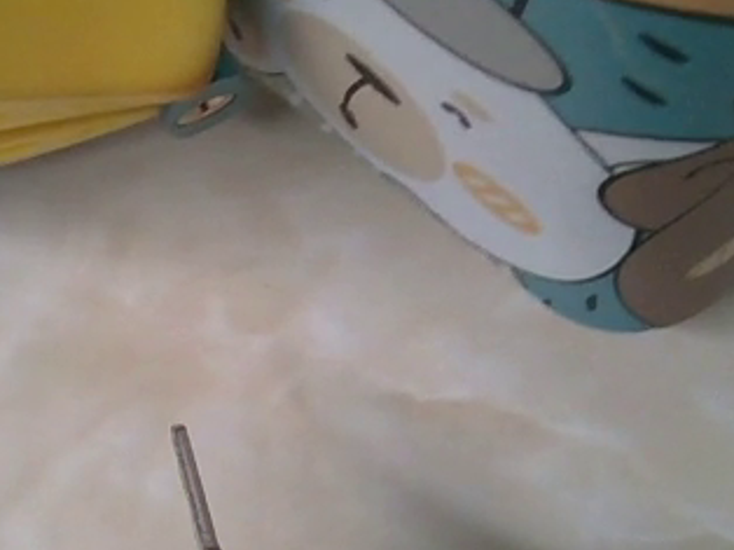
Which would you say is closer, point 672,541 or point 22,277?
point 672,541

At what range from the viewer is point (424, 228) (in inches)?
5.48

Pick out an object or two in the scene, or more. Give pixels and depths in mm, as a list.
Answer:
- key (209,527): 123 mm

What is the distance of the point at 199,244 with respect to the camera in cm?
14.8

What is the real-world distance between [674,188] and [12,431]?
0.349ft

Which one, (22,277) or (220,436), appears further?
(22,277)

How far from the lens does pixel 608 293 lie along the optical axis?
0.10m

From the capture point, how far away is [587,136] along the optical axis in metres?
0.08

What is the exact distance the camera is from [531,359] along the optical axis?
126mm

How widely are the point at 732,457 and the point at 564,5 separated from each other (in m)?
0.07

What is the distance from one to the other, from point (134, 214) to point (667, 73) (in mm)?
103

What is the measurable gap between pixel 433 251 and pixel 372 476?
0.03 metres

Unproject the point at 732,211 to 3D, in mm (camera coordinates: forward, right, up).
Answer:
(92, 34, 6)

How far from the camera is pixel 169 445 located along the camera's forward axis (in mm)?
134

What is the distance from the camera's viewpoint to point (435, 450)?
0.406 ft

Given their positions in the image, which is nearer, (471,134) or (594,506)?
(471,134)

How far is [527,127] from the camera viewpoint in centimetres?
8.6

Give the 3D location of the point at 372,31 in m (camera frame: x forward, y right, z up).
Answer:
(0.096, 0.000, 0.025)
